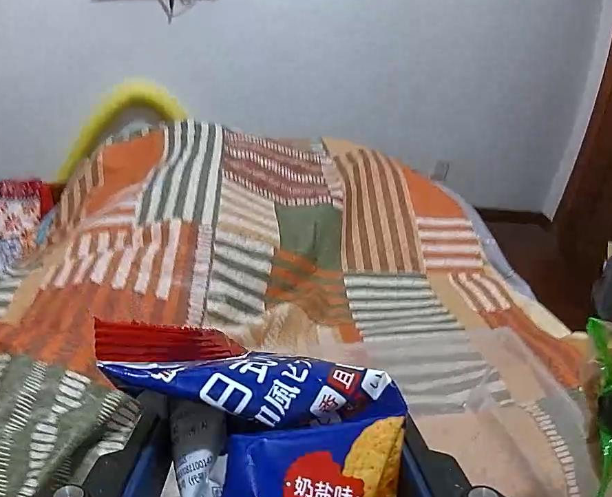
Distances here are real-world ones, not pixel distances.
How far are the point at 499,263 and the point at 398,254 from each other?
202 millimetres

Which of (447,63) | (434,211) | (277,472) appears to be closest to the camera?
(277,472)

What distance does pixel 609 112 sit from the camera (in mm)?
1682

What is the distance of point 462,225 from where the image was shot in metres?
0.66

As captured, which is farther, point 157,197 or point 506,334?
point 157,197

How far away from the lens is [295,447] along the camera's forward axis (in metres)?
0.08

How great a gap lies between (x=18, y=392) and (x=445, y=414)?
1.051 feet

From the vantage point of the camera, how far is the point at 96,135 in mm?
1295

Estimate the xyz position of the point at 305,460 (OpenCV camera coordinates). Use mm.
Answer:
(0, 43, 79)

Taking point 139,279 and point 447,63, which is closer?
point 139,279

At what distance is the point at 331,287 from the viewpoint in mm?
557

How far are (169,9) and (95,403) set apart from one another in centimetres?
132.8

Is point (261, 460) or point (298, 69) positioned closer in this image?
point (261, 460)

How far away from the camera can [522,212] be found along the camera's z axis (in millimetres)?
2202

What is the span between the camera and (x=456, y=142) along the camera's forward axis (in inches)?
71.48

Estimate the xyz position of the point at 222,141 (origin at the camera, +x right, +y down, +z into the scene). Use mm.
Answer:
(-126, -168, 635)

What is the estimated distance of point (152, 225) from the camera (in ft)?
1.55

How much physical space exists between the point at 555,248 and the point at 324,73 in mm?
1551

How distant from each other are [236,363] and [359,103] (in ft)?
5.30

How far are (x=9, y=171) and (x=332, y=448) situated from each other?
1.62 m

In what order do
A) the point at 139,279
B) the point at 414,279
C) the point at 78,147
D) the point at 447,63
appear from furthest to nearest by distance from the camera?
1. the point at 447,63
2. the point at 78,147
3. the point at 414,279
4. the point at 139,279

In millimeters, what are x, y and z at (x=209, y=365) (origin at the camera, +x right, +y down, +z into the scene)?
(-21, 25, 88)

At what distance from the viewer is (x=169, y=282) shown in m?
0.43
